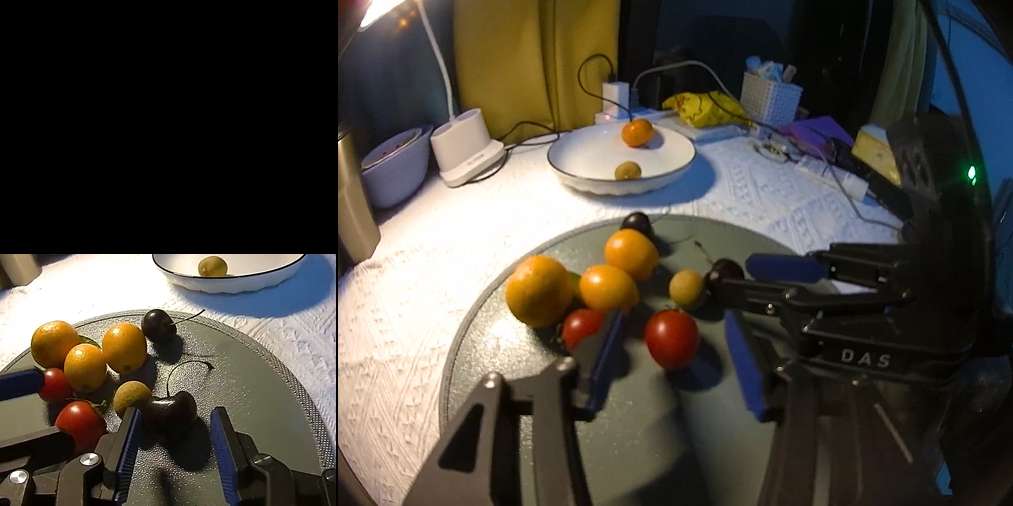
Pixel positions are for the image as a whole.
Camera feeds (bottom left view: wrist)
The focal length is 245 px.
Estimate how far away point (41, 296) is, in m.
0.323
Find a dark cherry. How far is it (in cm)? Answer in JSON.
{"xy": [170, 412], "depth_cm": 12.5}
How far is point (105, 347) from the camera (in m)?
0.167
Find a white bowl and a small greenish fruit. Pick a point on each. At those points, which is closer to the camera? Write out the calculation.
White bowl: at (258, 276), depth ≈ 18.6 cm
Small greenish fruit: at (212, 265), depth ≈ 21.7 cm
Compare the depths: 18.6 < 21.7
Closer to the camera: white bowl
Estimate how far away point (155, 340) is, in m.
0.183
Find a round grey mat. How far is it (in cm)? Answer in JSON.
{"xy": [258, 376], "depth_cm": 15.3}
